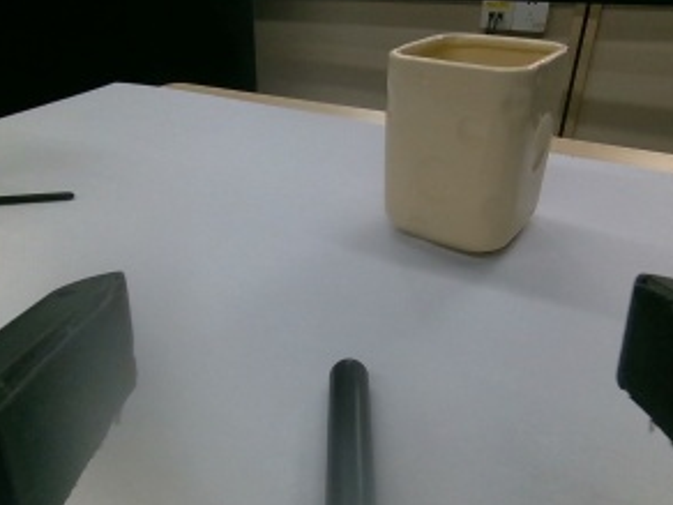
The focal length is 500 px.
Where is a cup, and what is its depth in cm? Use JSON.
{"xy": [473, 84], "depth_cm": 24.3}
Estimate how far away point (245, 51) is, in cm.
140.9
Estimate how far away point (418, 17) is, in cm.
144.6
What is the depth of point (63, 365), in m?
0.07
